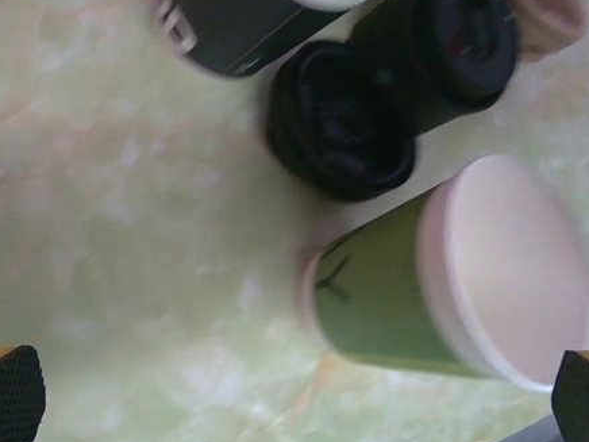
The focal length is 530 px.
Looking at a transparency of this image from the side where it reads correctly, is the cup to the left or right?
right
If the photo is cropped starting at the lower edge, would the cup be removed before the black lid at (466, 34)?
yes
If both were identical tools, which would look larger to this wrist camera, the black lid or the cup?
the cup
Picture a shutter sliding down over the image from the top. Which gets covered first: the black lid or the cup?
the black lid
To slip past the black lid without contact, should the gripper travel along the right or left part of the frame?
left
